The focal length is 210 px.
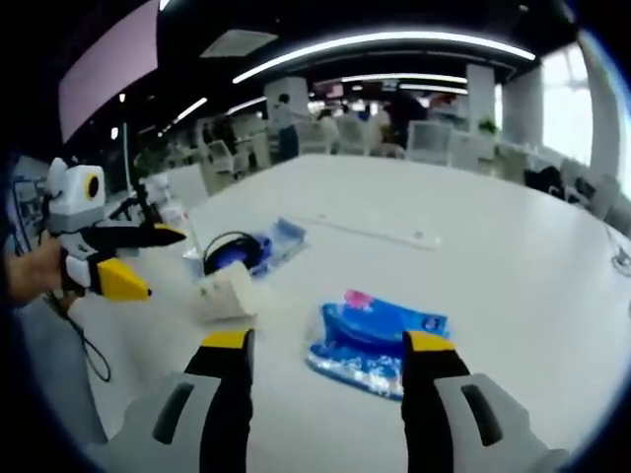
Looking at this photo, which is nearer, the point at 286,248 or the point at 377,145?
the point at 286,248

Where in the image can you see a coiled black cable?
(232,255)

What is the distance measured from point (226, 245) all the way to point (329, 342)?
265 millimetres

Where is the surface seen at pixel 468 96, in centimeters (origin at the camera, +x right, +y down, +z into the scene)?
(350.0, -353.8, 324.3)

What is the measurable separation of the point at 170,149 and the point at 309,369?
603.3 cm

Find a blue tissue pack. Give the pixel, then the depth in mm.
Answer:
(380, 340), 179 mm

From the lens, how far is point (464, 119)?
365.9 centimetres

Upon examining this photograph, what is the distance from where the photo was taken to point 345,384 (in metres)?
0.166

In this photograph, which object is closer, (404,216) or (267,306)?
(267,306)

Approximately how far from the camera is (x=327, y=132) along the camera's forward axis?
261.9cm

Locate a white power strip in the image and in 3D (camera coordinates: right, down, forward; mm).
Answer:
[380,229], at (102, -22, 382)

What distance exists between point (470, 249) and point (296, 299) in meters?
0.297

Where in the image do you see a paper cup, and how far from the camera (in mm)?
[225,294], 210 mm

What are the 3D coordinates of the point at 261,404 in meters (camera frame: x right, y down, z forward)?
(-0.061, 0.159, 0.150)

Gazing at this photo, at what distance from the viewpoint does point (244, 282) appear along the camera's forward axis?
0.241 metres

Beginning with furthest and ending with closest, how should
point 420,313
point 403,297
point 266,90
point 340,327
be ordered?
point 266,90
point 403,297
point 420,313
point 340,327

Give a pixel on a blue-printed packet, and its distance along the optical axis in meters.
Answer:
[281,238], 0.369 meters

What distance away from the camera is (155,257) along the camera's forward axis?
39.2 cm

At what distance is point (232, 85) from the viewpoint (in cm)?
407.7

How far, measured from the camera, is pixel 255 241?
34.2 centimetres

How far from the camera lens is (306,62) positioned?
3.868 meters

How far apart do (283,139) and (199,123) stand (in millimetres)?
3220
